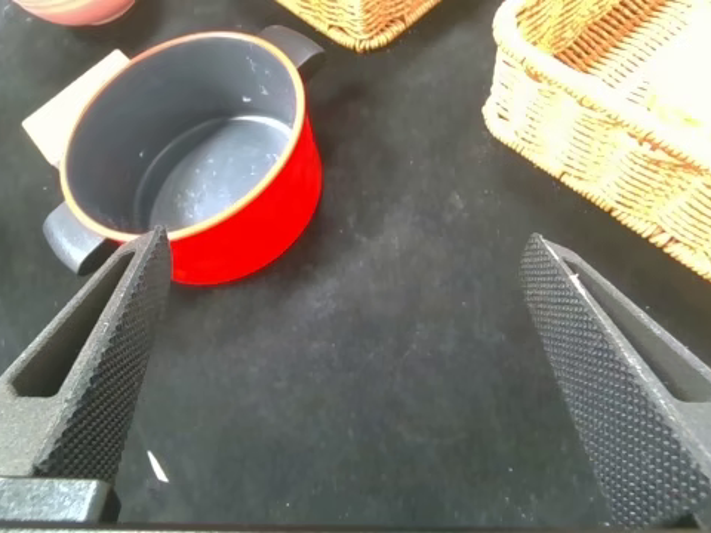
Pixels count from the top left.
> Tell me how far into the scene the point at (554, 79) sits, measured from the camera.
[A] 0.236 meters
[B] 0.331 meters
A
> Which lies at the greater depth: the point at (151, 305) or the point at (468, 447)?
[A] the point at (468, 447)
[B] the point at (151, 305)
A
> Which one is farther, camera-wise: the point at (274, 139) or the point at (285, 218)?
[A] the point at (285, 218)
[B] the point at (274, 139)
B
> depth of the point at (541, 425)
[A] 0.231 meters
[B] 0.074 meters
[C] 0.409 meters
[D] 0.131 meters
A
